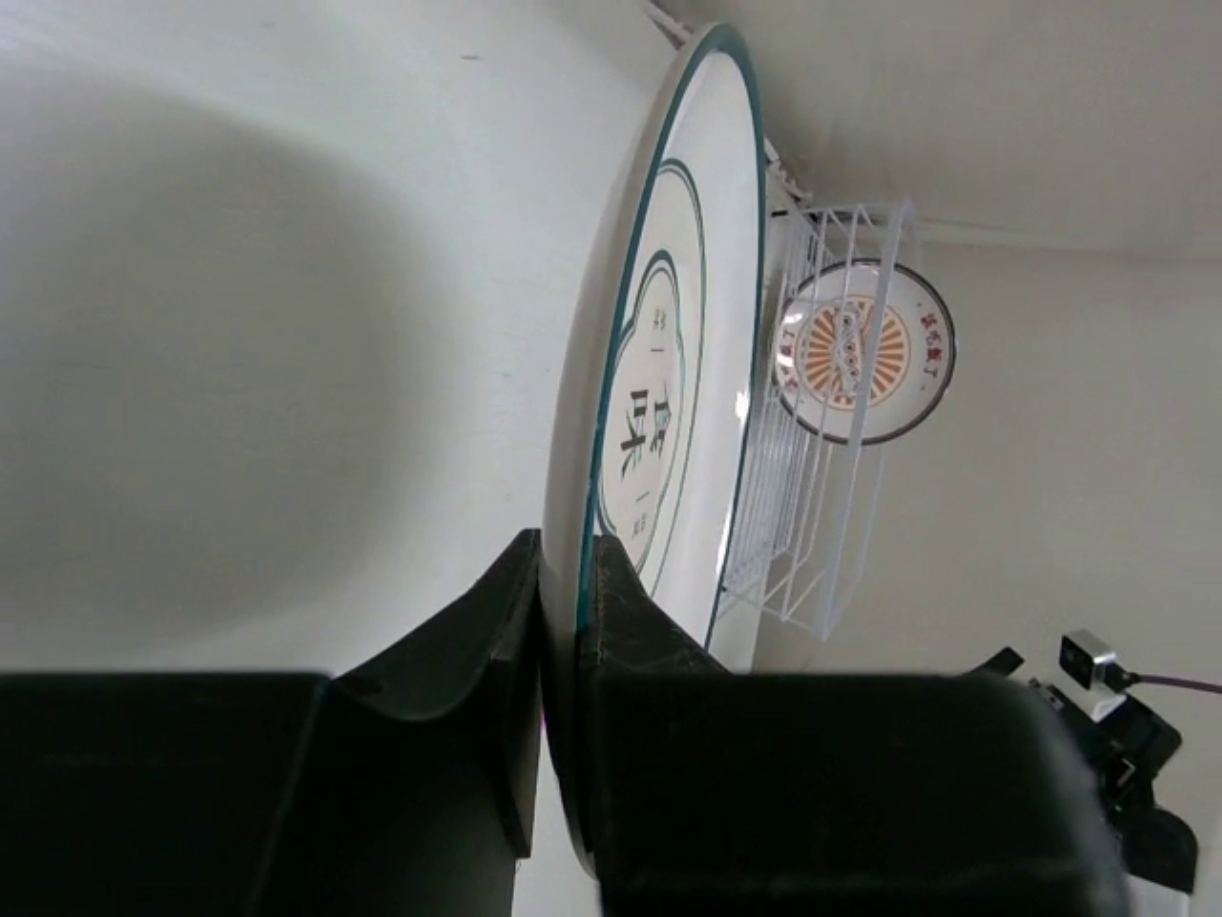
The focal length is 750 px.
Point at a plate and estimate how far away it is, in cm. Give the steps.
Location: (829, 323)
Endpoints: (864, 260), (864, 444)
Apparent span = 444 - 260 = 184 px
True span ≈ 18.4 cm
Distance from the camera = focal length · true span / apparent span = 750 · 18.4 / 184 = 75.0 cm
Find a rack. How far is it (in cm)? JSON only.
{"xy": [808, 497], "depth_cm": 98.8}
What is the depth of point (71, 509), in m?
0.18
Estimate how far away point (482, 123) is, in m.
0.29
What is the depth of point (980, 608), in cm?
98.4
